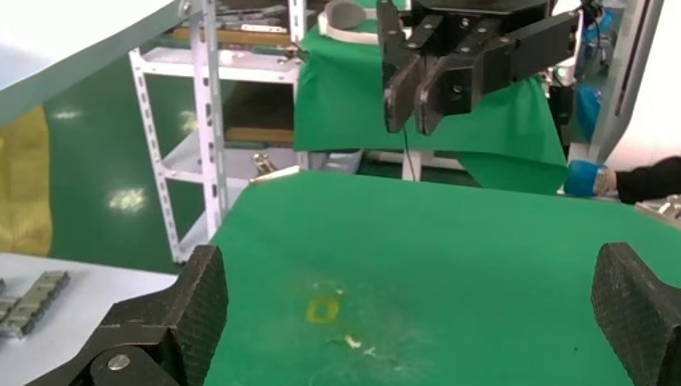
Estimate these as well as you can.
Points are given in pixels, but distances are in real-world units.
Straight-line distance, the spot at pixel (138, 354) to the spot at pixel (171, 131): 2.522m.
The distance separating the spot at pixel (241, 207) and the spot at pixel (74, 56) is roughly 0.341m.
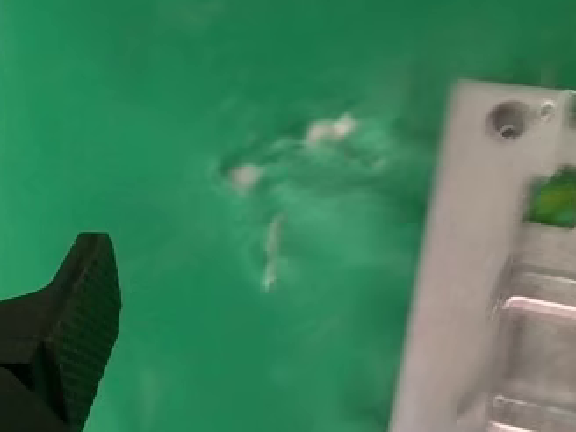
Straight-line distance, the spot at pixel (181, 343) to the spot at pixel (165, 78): 0.088m.
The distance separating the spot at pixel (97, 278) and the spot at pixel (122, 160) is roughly 0.113m.
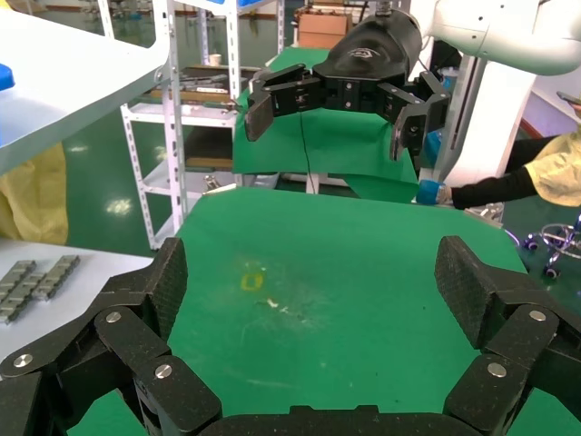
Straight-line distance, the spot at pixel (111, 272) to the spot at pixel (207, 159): 1.105m.
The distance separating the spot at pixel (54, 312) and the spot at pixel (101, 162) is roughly 2.011m.
